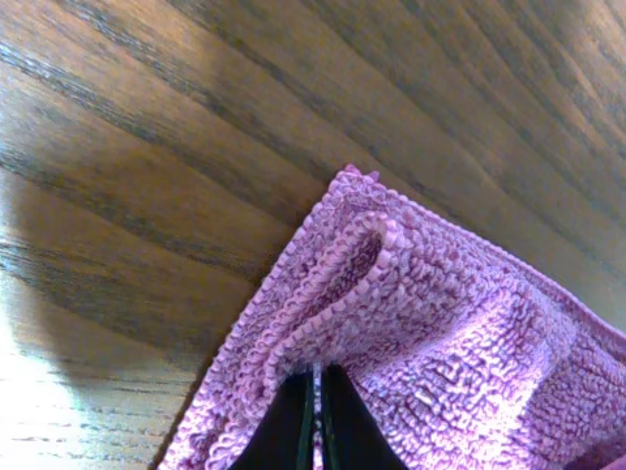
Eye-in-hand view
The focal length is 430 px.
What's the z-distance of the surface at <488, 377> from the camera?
Roughly 117 mm.
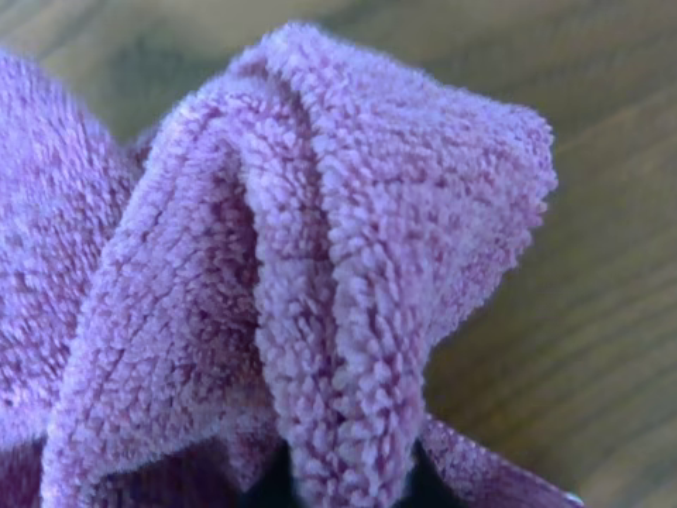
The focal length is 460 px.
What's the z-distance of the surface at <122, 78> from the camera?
Roughly 151 mm.
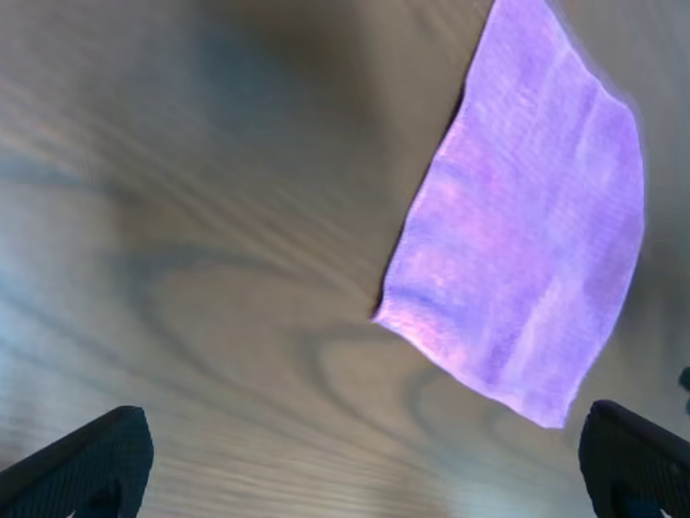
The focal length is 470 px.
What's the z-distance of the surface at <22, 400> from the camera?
Roughly 213 mm.
